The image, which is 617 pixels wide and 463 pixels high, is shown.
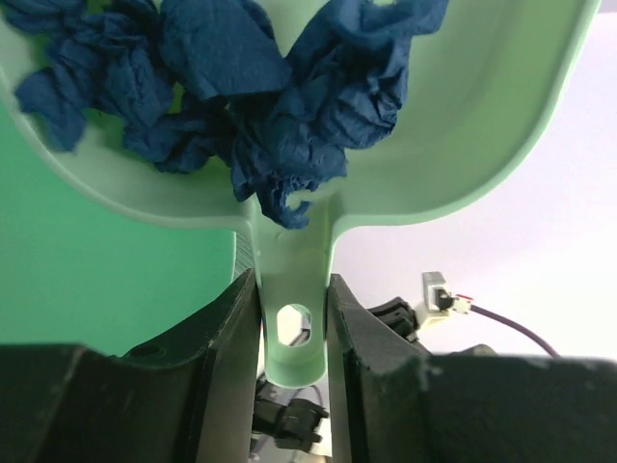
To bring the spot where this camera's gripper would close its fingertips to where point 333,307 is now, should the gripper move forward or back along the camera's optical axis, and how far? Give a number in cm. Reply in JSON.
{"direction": "back", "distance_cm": 4.1}

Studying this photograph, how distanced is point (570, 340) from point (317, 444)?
23.53 inches

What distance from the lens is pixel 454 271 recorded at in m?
0.867

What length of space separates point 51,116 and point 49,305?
107 millimetres

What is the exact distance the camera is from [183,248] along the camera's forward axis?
160 mm

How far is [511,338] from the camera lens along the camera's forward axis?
86.6 cm

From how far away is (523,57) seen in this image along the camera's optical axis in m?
0.099

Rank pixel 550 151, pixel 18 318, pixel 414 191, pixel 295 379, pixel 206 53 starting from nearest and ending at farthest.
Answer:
1. pixel 206 53
2. pixel 414 191
3. pixel 295 379
4. pixel 18 318
5. pixel 550 151

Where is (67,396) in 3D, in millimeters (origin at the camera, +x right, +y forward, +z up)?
(-23, 36, -15)

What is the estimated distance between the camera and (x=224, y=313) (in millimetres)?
98

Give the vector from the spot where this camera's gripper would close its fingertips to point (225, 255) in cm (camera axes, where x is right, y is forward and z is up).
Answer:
(-2.9, 0.8, 0.9)

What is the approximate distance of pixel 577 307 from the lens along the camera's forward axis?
0.800 m

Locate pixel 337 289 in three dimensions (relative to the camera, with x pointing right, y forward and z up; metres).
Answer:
(0.010, 0.120, -0.017)

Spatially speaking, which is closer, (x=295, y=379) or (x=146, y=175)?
(x=146, y=175)

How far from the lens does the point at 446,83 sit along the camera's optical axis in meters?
0.116

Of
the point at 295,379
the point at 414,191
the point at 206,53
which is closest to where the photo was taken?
the point at 206,53

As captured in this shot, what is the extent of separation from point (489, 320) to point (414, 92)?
890mm

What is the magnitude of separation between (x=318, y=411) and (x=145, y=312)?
24.89 inches

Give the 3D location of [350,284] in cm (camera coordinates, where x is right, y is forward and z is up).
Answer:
(11.2, 96.6, -12.2)

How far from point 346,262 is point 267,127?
872 millimetres

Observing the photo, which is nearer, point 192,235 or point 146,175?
point 146,175

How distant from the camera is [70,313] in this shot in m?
0.169

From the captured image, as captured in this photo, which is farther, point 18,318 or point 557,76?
point 18,318

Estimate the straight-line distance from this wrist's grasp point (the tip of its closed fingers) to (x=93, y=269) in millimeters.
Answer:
92

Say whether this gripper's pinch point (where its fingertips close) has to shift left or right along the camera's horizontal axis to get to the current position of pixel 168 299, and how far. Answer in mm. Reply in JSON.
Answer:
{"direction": "left", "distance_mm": 54}

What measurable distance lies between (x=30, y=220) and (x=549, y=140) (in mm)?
840

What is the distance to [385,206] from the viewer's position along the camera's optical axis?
0.115 metres
